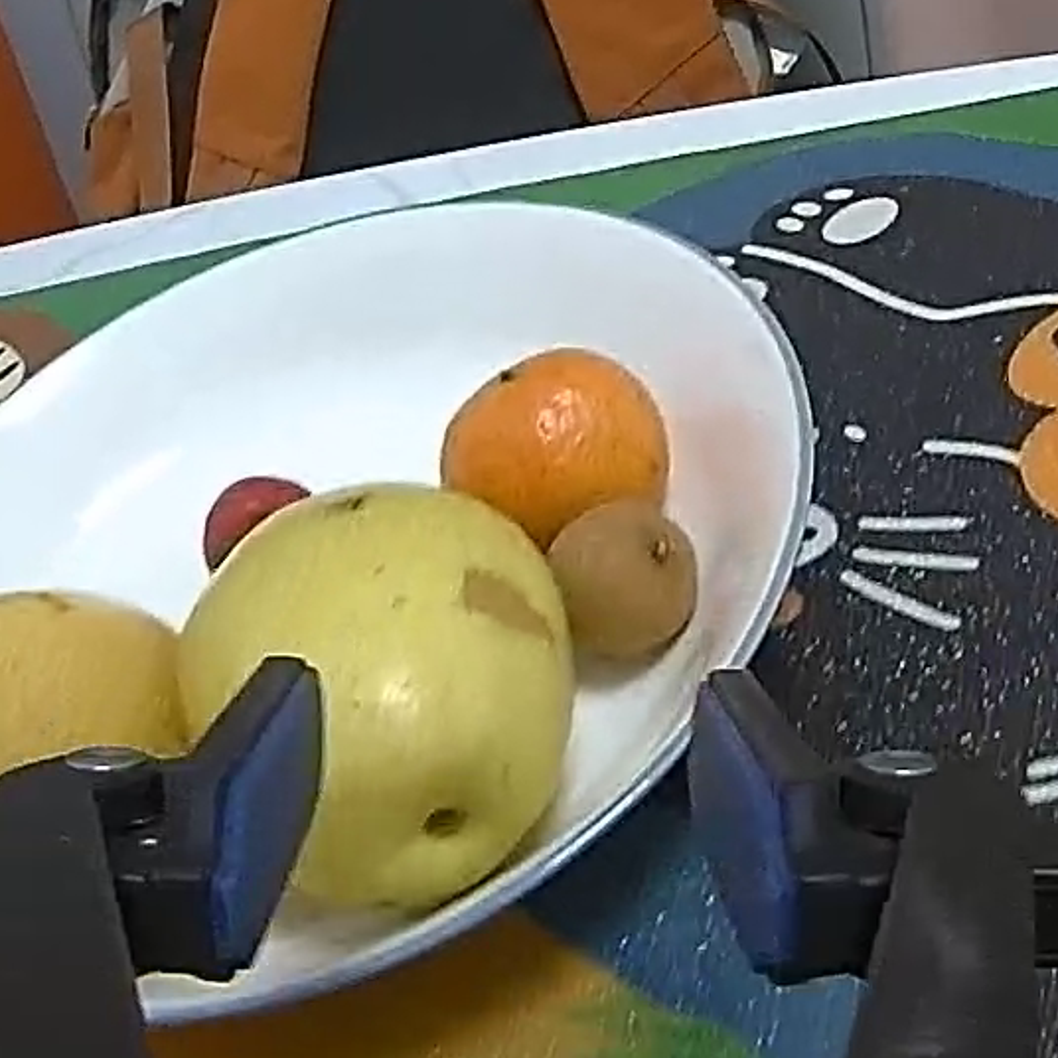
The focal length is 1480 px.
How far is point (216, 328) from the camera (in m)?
0.355
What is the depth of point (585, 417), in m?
0.271
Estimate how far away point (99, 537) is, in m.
0.334
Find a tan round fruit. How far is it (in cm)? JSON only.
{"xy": [2, 681], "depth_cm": 21.3}
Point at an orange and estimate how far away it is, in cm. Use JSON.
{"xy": [561, 433], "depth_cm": 27.1}
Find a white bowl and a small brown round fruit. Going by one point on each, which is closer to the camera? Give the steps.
White bowl: pixel (320, 362), depth ≈ 34.9 cm
Small brown round fruit: pixel (628, 567), depth ≈ 24.7 cm
Compare the depths: 24.7 < 34.9
Answer: small brown round fruit
